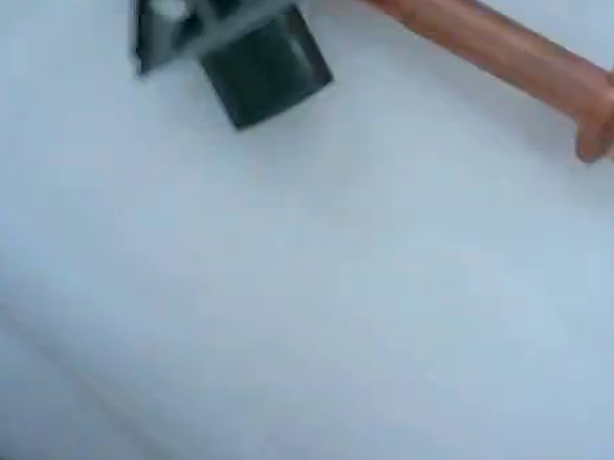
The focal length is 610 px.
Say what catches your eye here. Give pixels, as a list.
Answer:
- bolt [504, 57]
- black block [263, 71]

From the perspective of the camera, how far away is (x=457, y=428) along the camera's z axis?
21.8 cm

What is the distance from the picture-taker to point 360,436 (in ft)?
0.724

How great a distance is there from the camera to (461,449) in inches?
8.56

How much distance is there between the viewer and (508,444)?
0.217 meters

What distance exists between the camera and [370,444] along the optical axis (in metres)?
0.220
